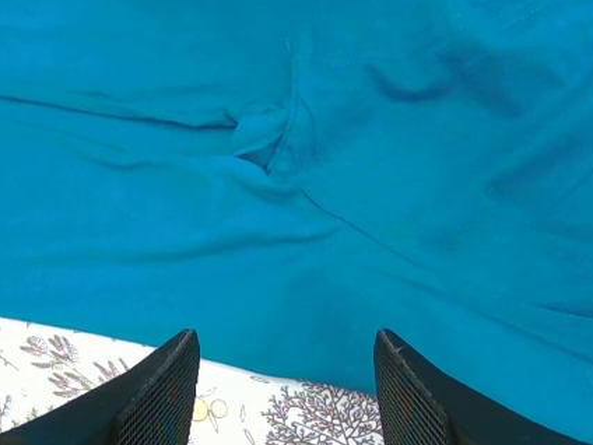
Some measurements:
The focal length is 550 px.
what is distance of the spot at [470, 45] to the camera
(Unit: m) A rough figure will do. 0.24 m
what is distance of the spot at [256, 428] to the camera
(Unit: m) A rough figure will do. 0.24 m
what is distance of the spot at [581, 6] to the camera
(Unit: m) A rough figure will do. 0.24 m
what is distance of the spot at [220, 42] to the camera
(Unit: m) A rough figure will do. 0.27 m
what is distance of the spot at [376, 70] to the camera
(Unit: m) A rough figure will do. 0.25 m
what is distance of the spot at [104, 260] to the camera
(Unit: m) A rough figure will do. 0.26 m
